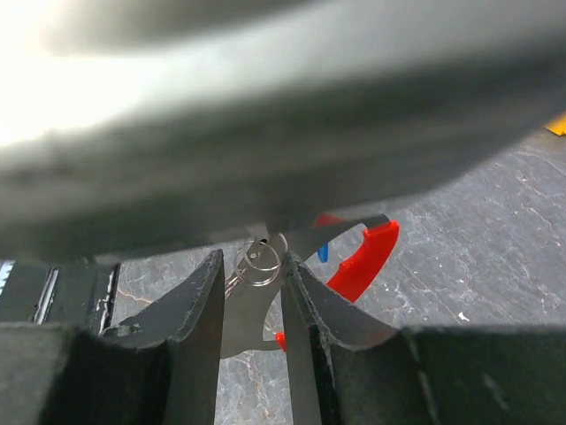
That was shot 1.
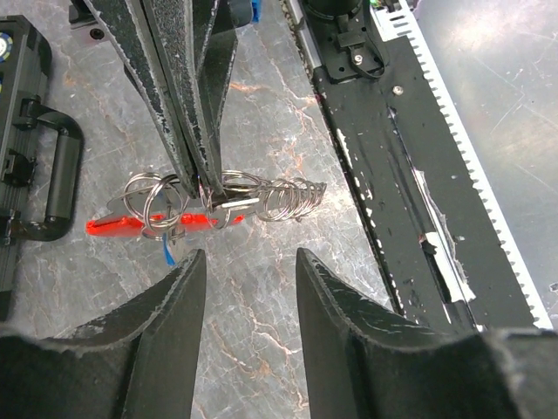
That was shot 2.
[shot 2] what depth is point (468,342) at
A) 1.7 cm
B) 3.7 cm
B
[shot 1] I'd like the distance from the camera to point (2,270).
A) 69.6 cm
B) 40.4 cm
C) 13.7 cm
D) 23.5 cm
B
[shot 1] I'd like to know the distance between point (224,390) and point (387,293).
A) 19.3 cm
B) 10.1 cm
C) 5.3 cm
A
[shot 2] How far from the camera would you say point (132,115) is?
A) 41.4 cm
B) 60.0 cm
A
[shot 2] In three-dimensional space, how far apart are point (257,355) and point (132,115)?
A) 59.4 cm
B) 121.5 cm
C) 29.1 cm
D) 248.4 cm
C
